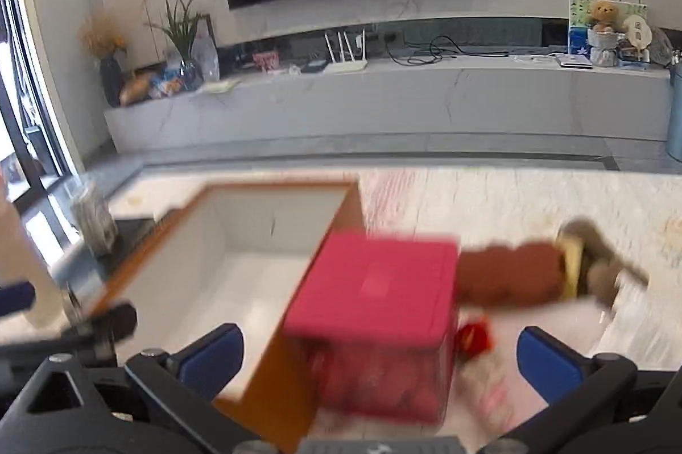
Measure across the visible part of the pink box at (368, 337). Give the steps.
Actual span: about 14.8 cm
Edges: (361, 414), (379, 237)
Span in the image = sqrt((379 - 361)^2 + (414 - 237)^2) = 178 px
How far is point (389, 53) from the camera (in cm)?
189.1
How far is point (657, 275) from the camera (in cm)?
42.3
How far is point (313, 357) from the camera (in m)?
0.309
